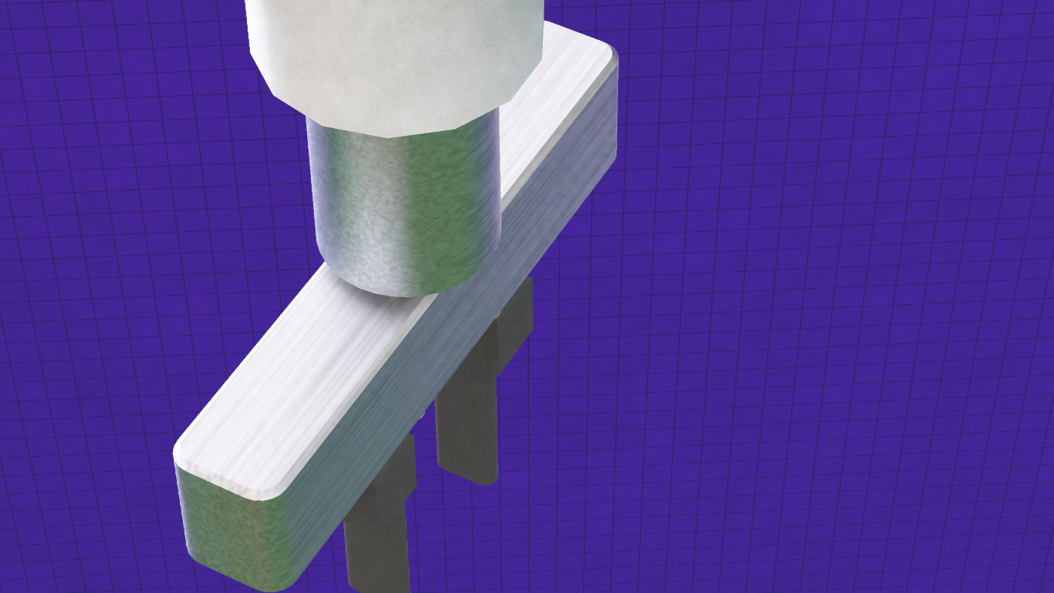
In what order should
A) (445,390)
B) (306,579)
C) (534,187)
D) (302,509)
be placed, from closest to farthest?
(302,509) < (534,187) < (445,390) < (306,579)

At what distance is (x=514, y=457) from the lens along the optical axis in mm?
1092

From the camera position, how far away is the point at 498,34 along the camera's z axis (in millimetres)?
573

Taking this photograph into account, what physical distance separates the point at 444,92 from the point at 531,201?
0.311 ft

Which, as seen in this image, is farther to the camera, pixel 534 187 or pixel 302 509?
pixel 534 187

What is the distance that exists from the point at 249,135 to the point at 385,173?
0.360 metres

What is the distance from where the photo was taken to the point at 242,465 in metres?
0.604

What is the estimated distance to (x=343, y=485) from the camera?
0.628 m

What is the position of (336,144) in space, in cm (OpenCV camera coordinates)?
(-3.9, -3.1, 60.3)

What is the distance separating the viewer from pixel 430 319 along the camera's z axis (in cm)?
63.8

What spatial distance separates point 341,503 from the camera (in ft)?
2.070

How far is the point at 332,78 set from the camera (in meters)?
0.573

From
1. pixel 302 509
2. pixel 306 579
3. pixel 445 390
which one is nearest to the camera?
pixel 302 509

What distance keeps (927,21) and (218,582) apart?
37.3 cm

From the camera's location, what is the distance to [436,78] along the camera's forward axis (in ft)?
1.877

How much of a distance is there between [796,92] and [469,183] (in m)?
0.360

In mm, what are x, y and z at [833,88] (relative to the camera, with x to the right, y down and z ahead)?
(98, -67, 956)

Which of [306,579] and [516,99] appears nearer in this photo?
[516,99]

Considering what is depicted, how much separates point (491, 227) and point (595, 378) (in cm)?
43.2

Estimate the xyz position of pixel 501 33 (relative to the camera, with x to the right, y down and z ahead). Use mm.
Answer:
(-5, -51, 573)

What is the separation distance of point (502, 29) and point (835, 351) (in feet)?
1.644

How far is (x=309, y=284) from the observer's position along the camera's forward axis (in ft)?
2.092

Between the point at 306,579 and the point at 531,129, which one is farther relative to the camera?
the point at 306,579
